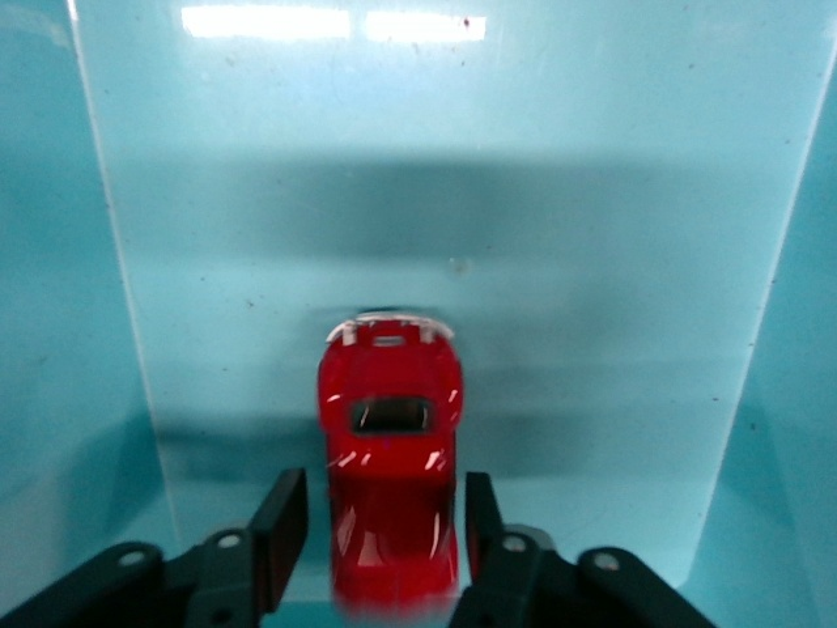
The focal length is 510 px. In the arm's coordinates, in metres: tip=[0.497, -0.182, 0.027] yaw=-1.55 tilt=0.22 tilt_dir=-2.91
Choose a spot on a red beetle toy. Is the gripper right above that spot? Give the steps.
Red beetle toy: pixel (389, 445)
Where the gripper would land: (388, 500)
Error right in the image ≈ 0.002 m
Error up in the image ≈ 0.029 m
Image right, in the arm's axes = (cos(yaw), sin(yaw)) = (cos(-1.55), sin(-1.55)) = (0.021, -1.000)
Image up, in the arm's axes = (-sin(yaw), cos(yaw)) = (1.000, 0.021)
Move = error right × image right + error up × image up = 0.002 × (0.021, -1.000) + 0.029 × (1.000, 0.021) = (0.029, -0.001) m
New position = tip + move = (0.497, -0.182) + (0.029, -0.001) = (0.526, -0.183) m
Distance to move = √(0.029² + (-0.001)²) = 0.029 m
Lined up (within 0.02 m)? 0.029 ≥ 0.02, so no
